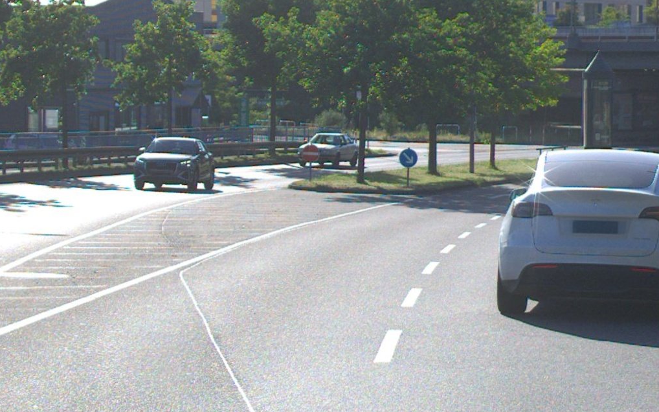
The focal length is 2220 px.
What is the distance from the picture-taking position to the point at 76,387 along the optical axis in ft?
47.2

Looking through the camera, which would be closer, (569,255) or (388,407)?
(388,407)

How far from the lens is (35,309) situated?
20868 mm

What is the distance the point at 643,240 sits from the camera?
19.9m

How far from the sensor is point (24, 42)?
62778mm

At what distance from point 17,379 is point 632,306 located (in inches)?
275

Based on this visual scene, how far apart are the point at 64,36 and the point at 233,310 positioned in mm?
53045

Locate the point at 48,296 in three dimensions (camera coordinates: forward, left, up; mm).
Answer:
(22702, 2856, -910)

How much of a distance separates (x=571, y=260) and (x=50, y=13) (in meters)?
43.7

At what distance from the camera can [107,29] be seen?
73425 millimetres

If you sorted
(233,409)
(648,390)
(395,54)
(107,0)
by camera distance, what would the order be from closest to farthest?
(233,409) → (648,390) → (395,54) → (107,0)

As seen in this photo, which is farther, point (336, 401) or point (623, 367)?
point (623, 367)

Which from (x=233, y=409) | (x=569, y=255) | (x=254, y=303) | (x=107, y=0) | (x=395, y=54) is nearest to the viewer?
(x=233, y=409)

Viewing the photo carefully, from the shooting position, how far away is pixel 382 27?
7023 centimetres

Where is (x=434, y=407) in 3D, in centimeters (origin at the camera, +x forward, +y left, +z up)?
(1373, -65, -124)

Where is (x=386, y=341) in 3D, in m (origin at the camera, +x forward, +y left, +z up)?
(18.61, -0.48, -1.12)

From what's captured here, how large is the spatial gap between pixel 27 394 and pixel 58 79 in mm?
59654

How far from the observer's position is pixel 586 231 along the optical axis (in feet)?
65.8

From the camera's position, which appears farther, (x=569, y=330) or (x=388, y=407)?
(x=569, y=330)

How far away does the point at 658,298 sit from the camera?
19.9 metres

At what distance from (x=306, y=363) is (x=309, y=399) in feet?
8.26

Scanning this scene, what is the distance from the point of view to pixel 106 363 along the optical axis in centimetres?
1619

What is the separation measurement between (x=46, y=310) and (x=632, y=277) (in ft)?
17.9
